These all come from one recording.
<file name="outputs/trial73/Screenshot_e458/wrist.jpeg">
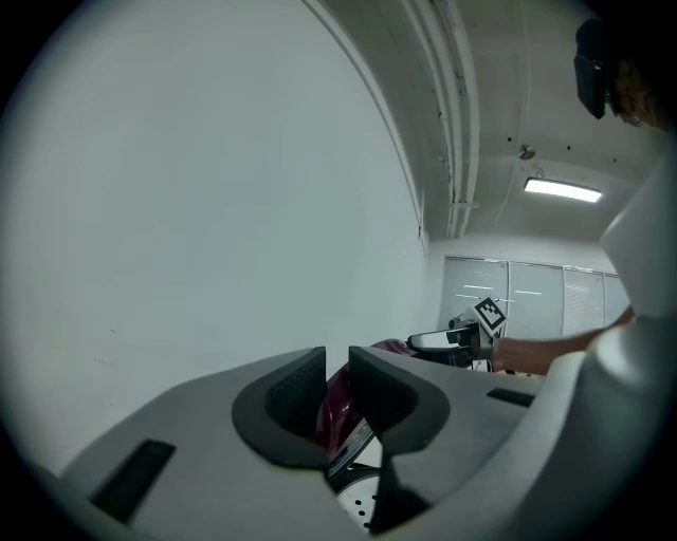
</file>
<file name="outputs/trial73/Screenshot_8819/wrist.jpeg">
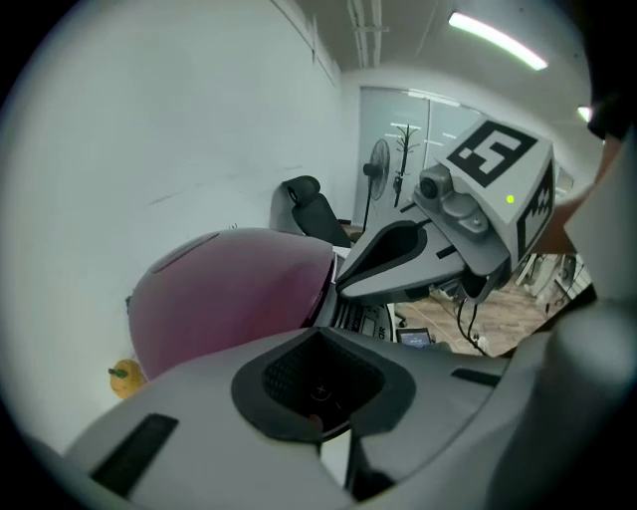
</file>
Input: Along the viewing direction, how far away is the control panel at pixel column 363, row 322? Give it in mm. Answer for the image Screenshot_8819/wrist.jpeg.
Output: 117 millimeters
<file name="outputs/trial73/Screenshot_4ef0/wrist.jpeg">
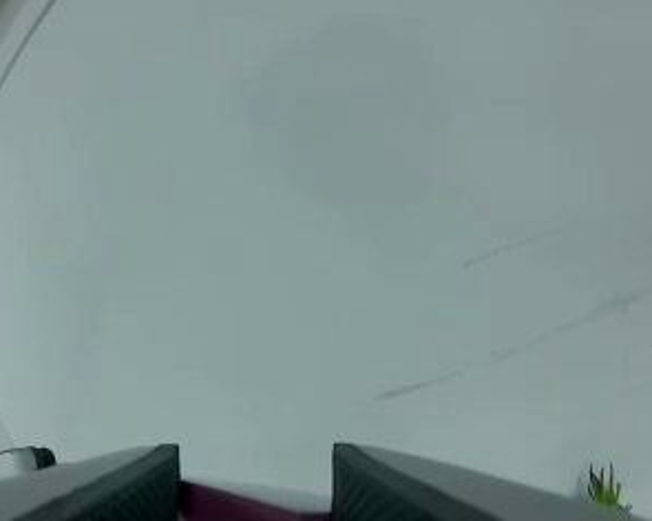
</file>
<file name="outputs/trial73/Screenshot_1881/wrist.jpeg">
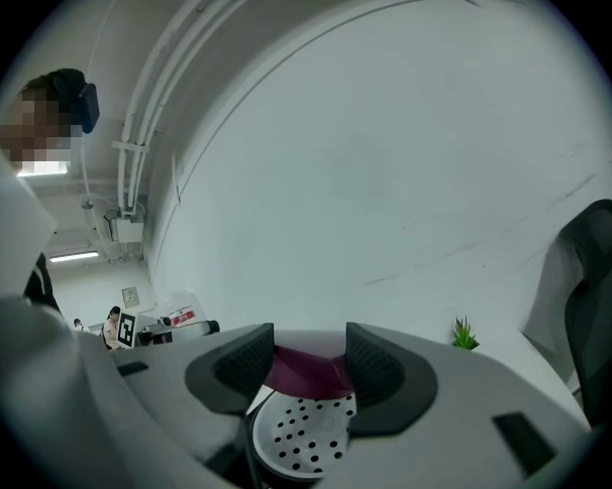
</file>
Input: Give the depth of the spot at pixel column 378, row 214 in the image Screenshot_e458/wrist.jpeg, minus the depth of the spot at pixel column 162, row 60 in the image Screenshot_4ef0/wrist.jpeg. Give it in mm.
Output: 135 millimeters
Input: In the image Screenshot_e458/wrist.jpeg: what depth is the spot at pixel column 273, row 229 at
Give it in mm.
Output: 245 millimeters
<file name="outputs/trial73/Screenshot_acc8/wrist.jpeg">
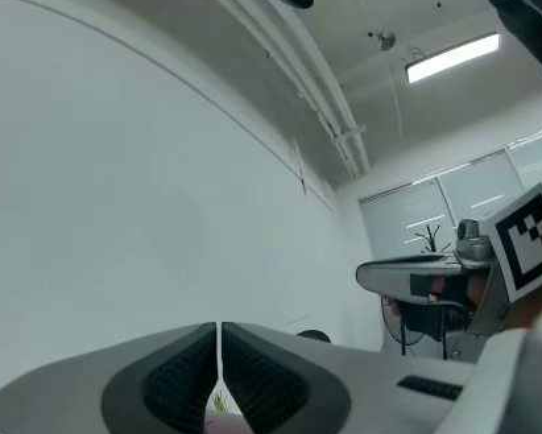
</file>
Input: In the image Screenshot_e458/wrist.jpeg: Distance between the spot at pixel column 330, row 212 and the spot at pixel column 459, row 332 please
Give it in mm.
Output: 353 millimeters
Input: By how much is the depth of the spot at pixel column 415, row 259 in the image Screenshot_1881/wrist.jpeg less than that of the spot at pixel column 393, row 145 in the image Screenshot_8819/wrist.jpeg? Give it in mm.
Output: 1521 millimeters
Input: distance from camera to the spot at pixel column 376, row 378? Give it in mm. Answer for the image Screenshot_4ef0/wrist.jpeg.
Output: 398 millimeters
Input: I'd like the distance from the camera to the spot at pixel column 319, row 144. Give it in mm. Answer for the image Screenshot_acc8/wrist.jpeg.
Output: 3025 millimeters
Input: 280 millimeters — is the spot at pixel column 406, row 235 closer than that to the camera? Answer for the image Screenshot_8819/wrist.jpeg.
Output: yes
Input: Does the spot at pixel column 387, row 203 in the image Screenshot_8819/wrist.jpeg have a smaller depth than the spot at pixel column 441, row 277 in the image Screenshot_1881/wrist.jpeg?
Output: no
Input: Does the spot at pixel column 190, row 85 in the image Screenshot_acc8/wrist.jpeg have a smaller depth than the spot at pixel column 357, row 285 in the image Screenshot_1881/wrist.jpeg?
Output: no
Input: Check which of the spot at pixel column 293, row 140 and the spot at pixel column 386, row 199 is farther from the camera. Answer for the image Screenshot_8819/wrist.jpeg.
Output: the spot at pixel column 386, row 199
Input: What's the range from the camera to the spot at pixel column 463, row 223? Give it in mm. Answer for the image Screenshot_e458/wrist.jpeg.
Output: 1904 millimeters
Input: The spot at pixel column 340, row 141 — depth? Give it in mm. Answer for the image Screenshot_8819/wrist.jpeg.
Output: 1873 millimeters
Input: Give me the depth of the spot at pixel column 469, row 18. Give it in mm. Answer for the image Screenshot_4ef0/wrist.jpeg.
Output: 343 millimeters
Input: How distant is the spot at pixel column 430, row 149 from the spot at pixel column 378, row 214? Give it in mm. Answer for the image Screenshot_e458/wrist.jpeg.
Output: 2234 millimeters
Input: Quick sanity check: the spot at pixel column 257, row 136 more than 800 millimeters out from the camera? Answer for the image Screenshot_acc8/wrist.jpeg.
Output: yes
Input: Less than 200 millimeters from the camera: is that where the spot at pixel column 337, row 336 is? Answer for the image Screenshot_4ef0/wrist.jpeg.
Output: no
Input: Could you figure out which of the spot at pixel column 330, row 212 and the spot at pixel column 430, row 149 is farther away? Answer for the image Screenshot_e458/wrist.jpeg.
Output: the spot at pixel column 430, row 149
